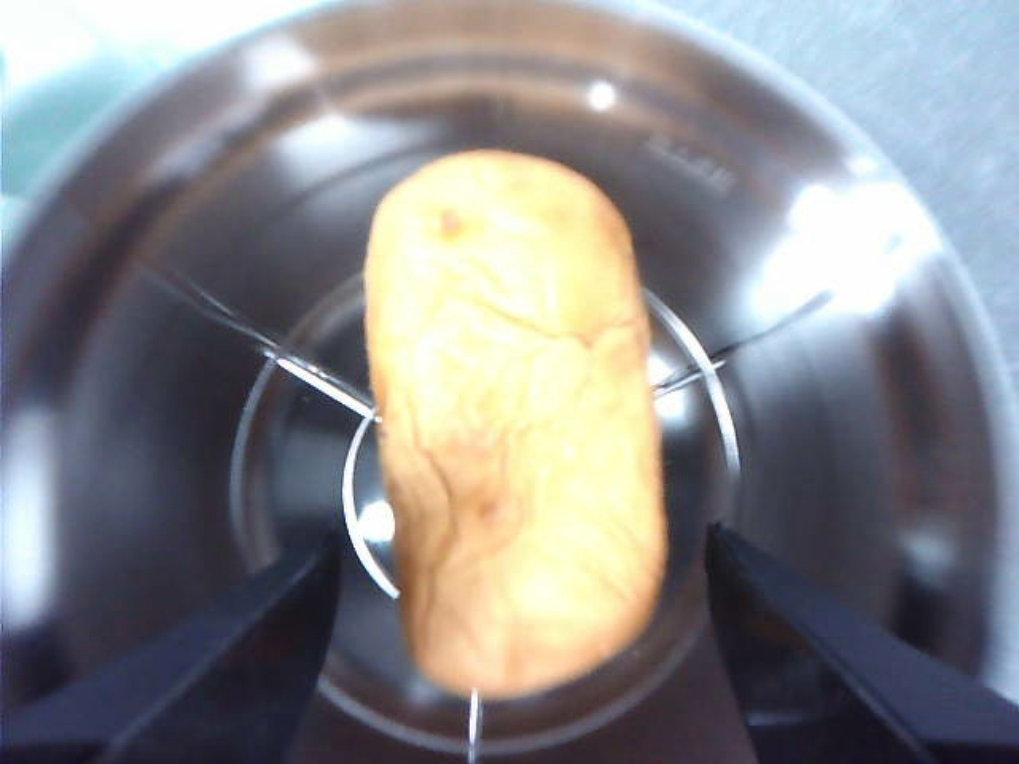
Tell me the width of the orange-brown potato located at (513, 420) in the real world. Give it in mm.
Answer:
44 mm
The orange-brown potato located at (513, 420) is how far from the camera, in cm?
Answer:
10.7 cm
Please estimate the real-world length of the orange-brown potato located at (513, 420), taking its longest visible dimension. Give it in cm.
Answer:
8.5 cm
